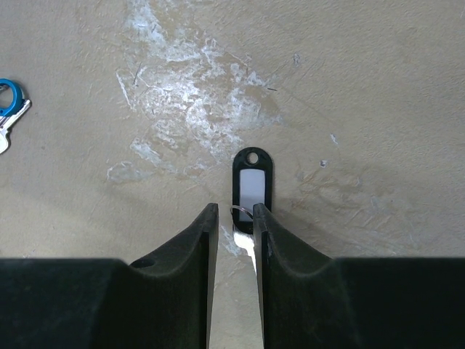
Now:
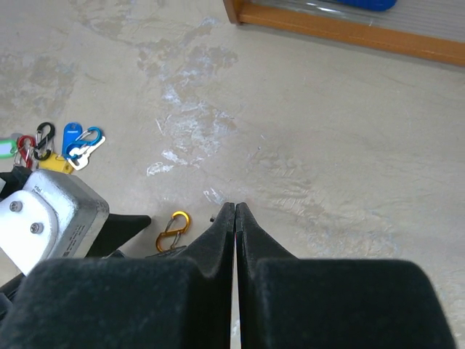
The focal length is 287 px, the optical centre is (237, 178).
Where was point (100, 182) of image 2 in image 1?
[34, 182]
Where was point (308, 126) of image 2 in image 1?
[444, 130]
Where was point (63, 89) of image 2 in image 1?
out of view
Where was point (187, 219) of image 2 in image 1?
hidden
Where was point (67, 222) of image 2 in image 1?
out of view
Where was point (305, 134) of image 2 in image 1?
[432, 148]
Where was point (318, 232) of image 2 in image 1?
hidden
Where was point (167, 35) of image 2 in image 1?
out of view
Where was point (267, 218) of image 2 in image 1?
hidden
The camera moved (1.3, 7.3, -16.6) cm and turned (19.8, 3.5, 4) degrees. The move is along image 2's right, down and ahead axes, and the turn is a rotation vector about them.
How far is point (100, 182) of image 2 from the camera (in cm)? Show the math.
In image 1: (34, 182)
Lens distortion: small
Corrected for the turn = (34, 182) rotated by (-19.8, -3.5, -4) degrees = (-7, 306)
Shift in y = 306 - 182 = 124 px
Pixels from centre = 306 - 178 = 128 px
Depth = (focal length × move down - pixels from centre × move ahead) / shift = (287 × 7.3 - 128 × (-16.6)) / 124 = (2095.1 - (-2124.8)) / 124 = 4219.9 / 124 = 34.0 cm
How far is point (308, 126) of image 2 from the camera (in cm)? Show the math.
In image 1: (444, 130)
Lens distortion: small
Corrected for the turn = (444, 130) rotated by (-19.8, -3.5, -4) degrees = (417, 217)
Shift in x = 417 - 308 = 109 px
Pixels from centre = 417 - 237 = 180 px
Depth = (focal length × move right - pixels from centre × move ahead) / shift = (287 × 1.3 - 180 × (-16.6)) / 109 = (373.1 - (-2988)) / 109 = 3361.1 / 109 = 30.8 cm
